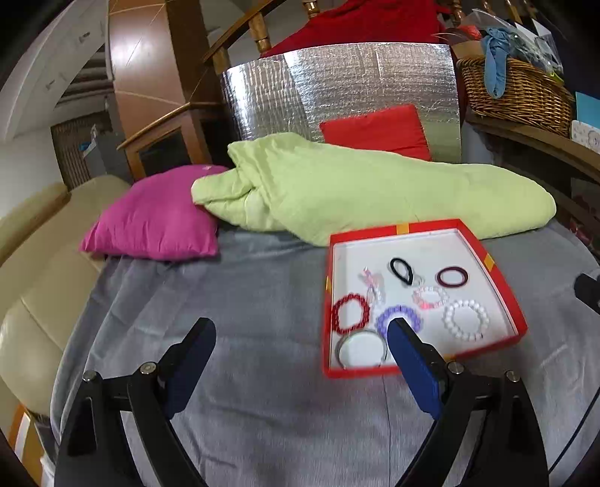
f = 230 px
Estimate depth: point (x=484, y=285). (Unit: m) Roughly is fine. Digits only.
0.27
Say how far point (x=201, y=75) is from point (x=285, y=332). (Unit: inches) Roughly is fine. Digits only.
42
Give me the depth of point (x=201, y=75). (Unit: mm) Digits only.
714
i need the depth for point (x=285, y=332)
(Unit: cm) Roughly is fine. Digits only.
31
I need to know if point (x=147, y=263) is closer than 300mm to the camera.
no
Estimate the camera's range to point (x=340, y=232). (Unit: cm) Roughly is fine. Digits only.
43
